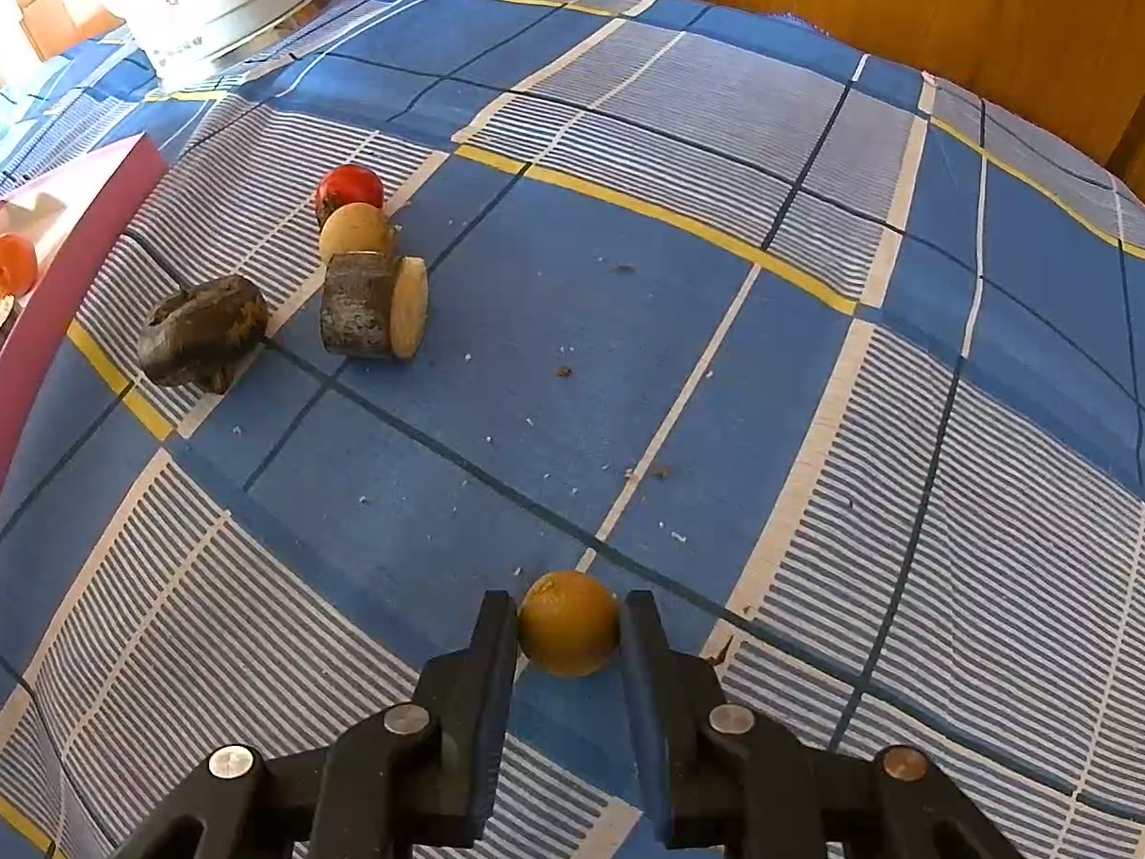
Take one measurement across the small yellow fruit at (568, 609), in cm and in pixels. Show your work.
Actual size: about 2.4 cm
Edge pixels: (568, 569), (568, 677)
Size in the image = 677 - 569 = 108 px
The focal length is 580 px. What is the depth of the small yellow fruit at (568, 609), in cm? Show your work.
Depth = focal length * actual size / size in the image = 580 * 2.4 / 108 = 12.9 cm
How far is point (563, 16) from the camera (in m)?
0.263
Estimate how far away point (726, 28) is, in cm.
25.0
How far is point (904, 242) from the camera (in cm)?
17.8
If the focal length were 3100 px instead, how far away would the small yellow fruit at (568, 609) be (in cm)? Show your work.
Depth = focal length * actual size / size in the image = 3100 * 2.4 / 108 = 68.9 cm
